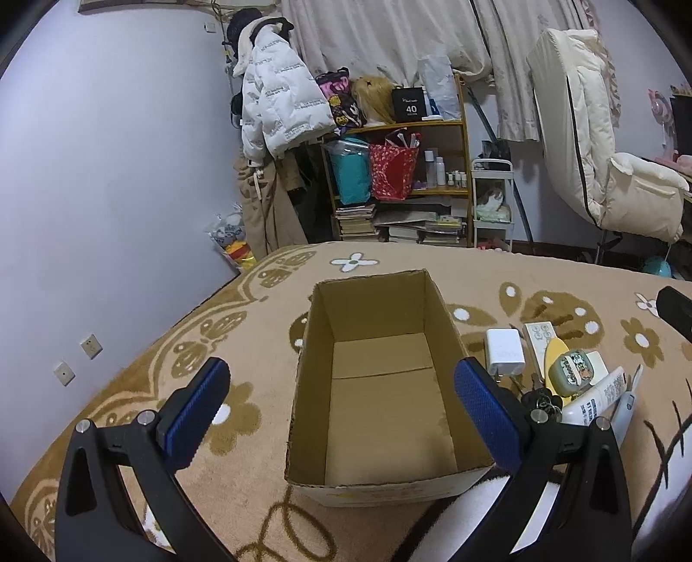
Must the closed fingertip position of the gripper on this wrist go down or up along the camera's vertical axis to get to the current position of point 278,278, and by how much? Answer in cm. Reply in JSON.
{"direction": "up", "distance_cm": 4.4}

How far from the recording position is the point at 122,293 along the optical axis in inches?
34.60

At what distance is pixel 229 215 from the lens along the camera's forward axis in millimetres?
1338

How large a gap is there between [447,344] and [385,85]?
1.197 metres

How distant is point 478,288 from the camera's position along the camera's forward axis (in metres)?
0.442

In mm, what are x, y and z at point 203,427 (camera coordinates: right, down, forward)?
(-46, 48, 70)

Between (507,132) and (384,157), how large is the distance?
62.9 cm

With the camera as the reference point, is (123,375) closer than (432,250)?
Yes

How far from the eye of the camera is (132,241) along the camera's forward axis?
0.911 m

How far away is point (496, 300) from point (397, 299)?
0.204 meters

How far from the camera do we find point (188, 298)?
1.194 metres

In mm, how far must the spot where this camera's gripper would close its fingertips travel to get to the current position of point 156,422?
92

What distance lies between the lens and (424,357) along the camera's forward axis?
333 mm

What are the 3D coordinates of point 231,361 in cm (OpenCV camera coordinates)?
(-17.5, 12.5, 38.5)

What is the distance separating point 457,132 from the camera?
3.430 feet

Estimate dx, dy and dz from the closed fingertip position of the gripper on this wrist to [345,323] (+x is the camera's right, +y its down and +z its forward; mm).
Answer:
(5, 22, 236)

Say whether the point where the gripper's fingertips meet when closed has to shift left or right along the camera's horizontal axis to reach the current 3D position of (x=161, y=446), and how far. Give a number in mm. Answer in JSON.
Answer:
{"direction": "left", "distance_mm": 50}

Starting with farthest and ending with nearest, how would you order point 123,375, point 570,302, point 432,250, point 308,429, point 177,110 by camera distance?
point 177,110
point 432,250
point 123,375
point 570,302
point 308,429

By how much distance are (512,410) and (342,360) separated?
0.996 feet

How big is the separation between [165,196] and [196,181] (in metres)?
0.196

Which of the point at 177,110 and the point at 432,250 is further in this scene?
the point at 177,110

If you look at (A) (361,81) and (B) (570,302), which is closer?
(B) (570,302)

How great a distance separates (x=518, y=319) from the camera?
0.355m

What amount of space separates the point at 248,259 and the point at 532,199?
1.546 metres

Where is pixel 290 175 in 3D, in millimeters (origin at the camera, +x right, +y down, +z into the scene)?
(-252, -526, 1229)

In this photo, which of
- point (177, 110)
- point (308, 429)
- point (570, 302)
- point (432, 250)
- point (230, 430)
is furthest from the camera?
point (177, 110)

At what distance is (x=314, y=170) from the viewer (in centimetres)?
134.3
